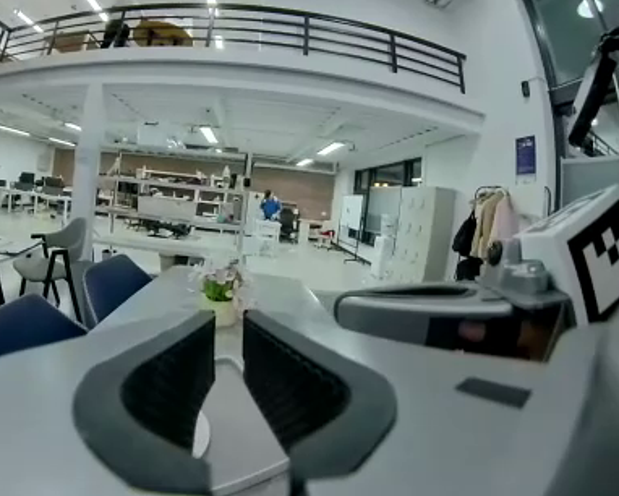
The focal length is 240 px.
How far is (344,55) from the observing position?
2639 millimetres

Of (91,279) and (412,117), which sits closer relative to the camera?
(91,279)

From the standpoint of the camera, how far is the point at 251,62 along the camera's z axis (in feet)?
7.04

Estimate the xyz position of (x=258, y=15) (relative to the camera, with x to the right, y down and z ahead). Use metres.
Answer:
(-0.454, -3.028, 2.301)

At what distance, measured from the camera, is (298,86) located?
2424 millimetres

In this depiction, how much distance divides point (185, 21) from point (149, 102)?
151.8 centimetres

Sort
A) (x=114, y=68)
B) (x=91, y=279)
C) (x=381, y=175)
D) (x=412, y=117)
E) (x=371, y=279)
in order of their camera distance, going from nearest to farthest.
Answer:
1. (x=91, y=279)
2. (x=114, y=68)
3. (x=412, y=117)
4. (x=371, y=279)
5. (x=381, y=175)

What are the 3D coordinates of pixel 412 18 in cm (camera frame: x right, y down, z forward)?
(192.3, -337.7, 290.7)

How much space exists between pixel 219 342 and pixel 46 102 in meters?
5.42

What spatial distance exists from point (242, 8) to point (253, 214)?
449.2 cm

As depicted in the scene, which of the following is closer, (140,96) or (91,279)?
(91,279)

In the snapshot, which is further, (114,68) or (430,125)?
(430,125)

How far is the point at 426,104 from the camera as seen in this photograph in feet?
9.72

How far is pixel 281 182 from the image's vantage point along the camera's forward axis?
603.5 centimetres

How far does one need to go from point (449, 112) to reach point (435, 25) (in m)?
1.65

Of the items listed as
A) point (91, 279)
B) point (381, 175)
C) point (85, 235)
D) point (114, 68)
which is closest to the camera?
point (91, 279)

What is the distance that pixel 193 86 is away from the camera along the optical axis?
85.01 inches

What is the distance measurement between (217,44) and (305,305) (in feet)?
10.69

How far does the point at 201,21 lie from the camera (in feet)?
7.11

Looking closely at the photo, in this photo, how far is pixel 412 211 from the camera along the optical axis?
423.9 centimetres

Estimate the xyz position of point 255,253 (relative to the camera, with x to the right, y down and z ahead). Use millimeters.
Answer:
(-1214, 150, 5565)

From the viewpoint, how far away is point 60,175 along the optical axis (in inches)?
149.67

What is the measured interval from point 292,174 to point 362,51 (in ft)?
11.92
